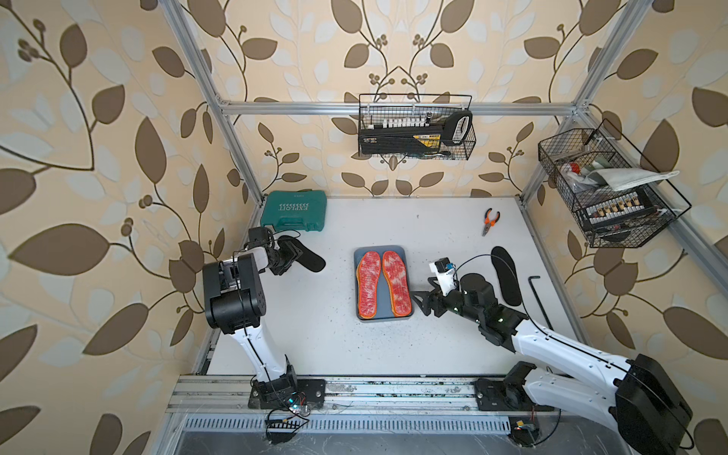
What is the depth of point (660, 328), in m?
0.670
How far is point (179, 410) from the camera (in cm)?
73.2
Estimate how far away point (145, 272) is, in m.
0.669
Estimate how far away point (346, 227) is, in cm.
113.0
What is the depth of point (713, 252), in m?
0.554
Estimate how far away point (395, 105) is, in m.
0.921
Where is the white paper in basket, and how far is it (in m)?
(617, 178), 0.653 m
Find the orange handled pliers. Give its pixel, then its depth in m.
(488, 222), 1.131 m
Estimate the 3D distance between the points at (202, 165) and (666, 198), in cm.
125.4
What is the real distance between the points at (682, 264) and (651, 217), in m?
0.122
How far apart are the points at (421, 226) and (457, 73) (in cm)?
54.3
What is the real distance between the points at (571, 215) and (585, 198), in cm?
5.8
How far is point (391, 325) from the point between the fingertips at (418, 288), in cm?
16.9
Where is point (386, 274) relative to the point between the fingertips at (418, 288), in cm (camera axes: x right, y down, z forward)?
-8.6, -1.4, 15.6
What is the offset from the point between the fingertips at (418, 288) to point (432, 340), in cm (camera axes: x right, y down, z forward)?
4.9, 16.9, 4.1
